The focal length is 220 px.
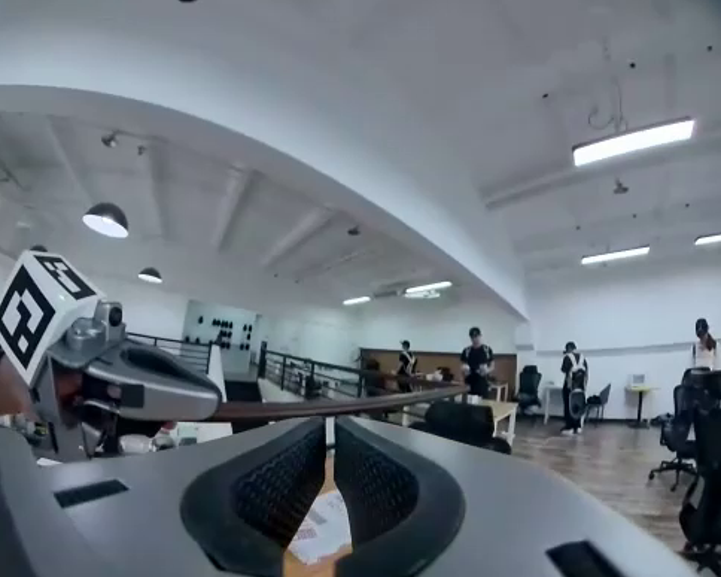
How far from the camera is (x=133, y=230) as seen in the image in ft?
13.181

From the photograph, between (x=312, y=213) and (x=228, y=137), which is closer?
(x=228, y=137)

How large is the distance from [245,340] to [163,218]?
161.35 inches

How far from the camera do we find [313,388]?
461.1 cm

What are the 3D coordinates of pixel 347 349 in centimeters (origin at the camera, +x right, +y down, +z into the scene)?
(-40.3, 201.8, 725.2)

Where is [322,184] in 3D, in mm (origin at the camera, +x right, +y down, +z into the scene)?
(-208, -599, 1224)

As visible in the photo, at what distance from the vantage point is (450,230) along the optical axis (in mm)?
2080

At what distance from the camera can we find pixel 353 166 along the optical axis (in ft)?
4.307

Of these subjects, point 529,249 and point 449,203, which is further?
point 529,249

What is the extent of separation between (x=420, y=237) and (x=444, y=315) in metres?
4.989

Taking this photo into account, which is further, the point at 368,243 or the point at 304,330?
the point at 304,330

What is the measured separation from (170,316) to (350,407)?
20.369ft

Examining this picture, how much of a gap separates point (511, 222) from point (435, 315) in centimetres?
349.3

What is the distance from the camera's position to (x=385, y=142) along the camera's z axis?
159.1cm

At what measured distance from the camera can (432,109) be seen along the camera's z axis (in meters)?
2.040

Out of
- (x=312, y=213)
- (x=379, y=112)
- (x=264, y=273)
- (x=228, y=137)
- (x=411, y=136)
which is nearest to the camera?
(x=228, y=137)

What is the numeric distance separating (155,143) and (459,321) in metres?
7.214

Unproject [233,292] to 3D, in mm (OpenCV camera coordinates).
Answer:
(-3594, 93, 5795)

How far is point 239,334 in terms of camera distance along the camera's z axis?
6180mm

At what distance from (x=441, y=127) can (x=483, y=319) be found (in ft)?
15.121

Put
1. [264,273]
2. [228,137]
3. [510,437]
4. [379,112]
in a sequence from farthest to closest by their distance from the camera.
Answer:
[264,273] > [510,437] > [379,112] > [228,137]

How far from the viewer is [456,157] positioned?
257.0cm

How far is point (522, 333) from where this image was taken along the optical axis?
458.4 centimetres
